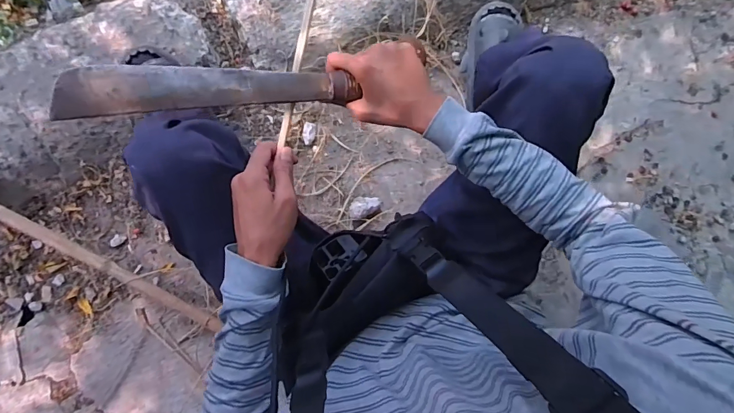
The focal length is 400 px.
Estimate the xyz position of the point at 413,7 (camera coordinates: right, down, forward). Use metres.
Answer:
(0.110, -0.469, 0.950)

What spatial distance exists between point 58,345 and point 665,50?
173.5cm

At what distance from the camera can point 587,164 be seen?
105.0 centimetres

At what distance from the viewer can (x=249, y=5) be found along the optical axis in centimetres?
94.1

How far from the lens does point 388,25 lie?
3.175 ft

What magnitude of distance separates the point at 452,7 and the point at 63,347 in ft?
4.27

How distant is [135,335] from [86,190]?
387mm

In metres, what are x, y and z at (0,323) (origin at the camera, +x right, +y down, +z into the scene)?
(-0.934, 0.297, 1.027)

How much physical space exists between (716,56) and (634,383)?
1173mm

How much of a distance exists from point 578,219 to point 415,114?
8.65 inches

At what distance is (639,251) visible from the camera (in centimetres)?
40.0

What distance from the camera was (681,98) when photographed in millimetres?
1057

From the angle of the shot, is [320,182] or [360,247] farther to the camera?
[320,182]

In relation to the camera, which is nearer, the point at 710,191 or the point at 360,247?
the point at 360,247

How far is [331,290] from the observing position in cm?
48.3

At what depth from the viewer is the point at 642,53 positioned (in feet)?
3.38

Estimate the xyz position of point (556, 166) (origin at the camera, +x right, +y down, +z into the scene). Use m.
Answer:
(0.222, -0.047, 0.472)

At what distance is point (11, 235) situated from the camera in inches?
40.50

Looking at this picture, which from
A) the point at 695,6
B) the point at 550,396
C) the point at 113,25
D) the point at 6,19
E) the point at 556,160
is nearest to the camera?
the point at 550,396

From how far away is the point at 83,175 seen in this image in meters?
1.00

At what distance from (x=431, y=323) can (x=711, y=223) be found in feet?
3.12

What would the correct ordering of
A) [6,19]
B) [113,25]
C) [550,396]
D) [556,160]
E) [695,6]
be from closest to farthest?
[550,396]
[556,160]
[113,25]
[695,6]
[6,19]

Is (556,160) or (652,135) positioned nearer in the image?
(556,160)
